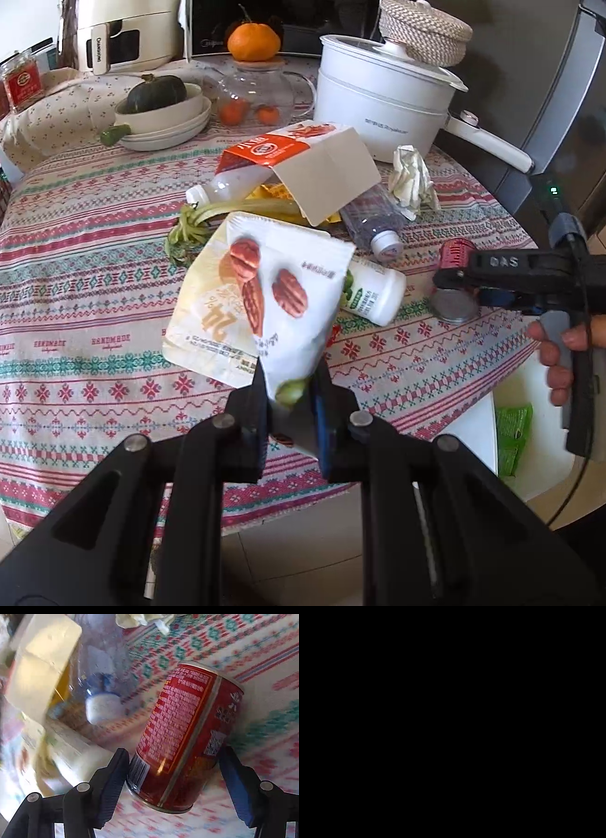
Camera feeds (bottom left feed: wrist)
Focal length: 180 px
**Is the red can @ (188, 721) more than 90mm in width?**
No

